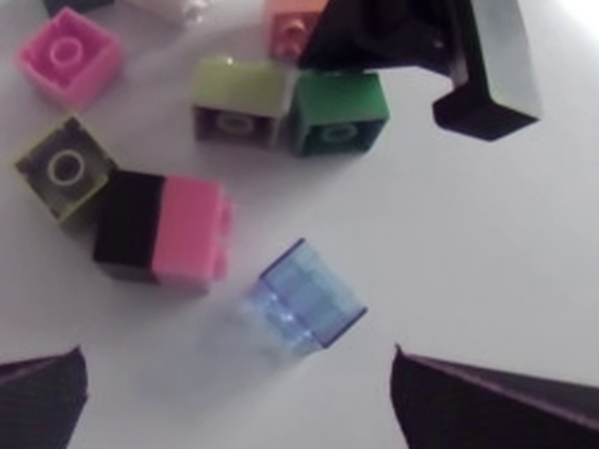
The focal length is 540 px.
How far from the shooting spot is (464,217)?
21.5 cm

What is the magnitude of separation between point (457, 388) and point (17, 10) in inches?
9.50

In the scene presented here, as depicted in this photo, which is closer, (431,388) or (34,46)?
(431,388)

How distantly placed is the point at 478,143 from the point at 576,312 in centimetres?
8.5

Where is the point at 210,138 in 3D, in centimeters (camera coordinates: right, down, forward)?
(-3.5, -3.4, 20.7)

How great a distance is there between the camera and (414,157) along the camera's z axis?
0.22 m

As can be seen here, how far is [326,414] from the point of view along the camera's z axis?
0.613ft

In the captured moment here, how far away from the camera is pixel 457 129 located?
0.13 m

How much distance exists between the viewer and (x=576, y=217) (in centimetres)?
22.4

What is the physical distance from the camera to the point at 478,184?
220mm

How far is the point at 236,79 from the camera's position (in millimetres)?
183

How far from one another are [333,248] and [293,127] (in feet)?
0.16

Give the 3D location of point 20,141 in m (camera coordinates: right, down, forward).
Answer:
(-0.114, -0.035, 0.198)

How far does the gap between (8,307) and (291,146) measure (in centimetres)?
12.6

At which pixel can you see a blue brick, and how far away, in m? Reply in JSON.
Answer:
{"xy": [305, 291], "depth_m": 0.167}

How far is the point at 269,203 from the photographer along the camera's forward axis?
0.673ft

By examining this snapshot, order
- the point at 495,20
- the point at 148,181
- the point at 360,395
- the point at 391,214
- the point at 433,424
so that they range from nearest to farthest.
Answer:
the point at 433,424, the point at 495,20, the point at 148,181, the point at 360,395, the point at 391,214

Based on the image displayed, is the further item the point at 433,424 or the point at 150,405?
the point at 150,405
